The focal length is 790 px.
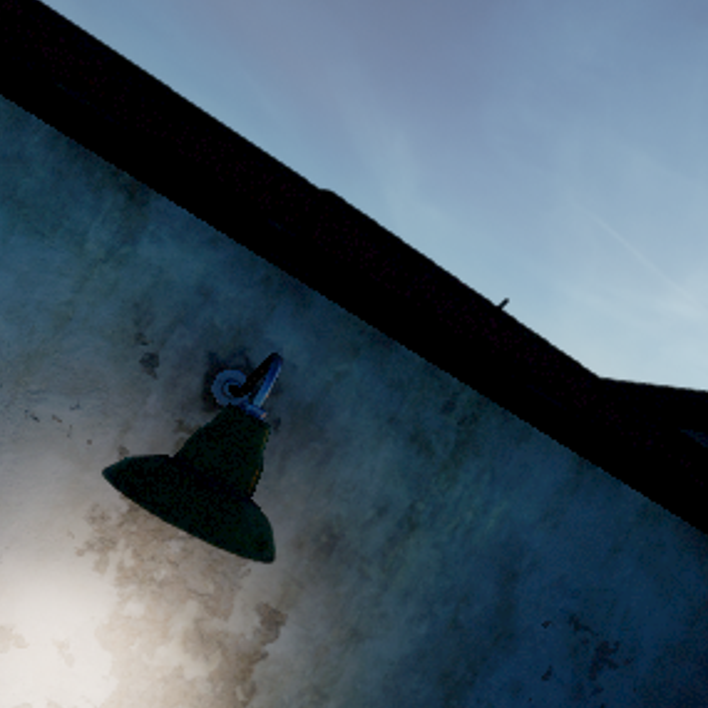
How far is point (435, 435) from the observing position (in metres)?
2.66

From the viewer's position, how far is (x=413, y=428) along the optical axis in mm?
2638

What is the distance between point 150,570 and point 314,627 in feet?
1.80

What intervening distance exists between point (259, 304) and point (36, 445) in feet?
2.45

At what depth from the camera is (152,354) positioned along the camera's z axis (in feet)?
7.92

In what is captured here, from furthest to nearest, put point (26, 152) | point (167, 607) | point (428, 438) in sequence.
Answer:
1. point (428, 438)
2. point (167, 607)
3. point (26, 152)

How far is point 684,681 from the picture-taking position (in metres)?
2.97

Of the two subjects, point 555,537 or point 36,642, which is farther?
point 555,537

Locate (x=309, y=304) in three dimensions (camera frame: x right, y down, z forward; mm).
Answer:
(-130, -154, 2530)

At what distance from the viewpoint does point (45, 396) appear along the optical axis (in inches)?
92.3

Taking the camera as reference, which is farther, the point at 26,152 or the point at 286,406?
the point at 286,406

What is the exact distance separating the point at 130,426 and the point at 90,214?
2.04ft

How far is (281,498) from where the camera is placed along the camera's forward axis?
2.53 meters

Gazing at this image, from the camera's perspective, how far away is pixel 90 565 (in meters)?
2.39

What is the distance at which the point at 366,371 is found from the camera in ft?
8.49

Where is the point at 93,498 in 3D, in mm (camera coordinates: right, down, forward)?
(-744, 420, 2389)

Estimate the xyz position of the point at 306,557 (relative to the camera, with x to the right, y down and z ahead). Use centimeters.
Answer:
(-14, 65, 256)

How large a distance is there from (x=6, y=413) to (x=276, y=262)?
87cm

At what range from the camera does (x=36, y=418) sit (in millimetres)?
2342

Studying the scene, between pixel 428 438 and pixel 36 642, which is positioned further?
pixel 428 438

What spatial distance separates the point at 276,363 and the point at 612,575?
1626 mm

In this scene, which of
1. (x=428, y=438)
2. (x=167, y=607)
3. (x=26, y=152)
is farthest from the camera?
(x=428, y=438)

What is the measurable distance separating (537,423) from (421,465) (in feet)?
1.42
